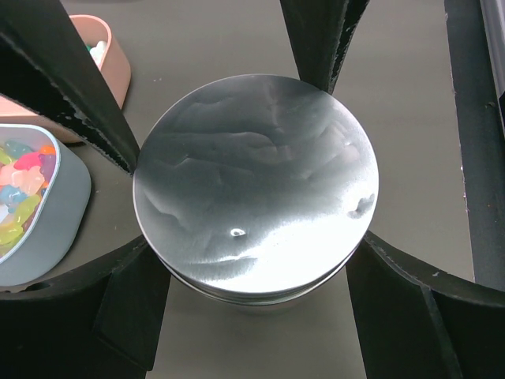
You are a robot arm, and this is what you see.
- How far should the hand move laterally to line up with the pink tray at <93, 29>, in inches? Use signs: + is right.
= -5.6
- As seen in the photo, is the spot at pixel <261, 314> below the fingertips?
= Yep.
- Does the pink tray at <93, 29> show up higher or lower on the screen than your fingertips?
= Higher.
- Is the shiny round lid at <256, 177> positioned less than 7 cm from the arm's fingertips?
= Yep.
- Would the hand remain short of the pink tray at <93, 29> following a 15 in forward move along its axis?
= Nope.
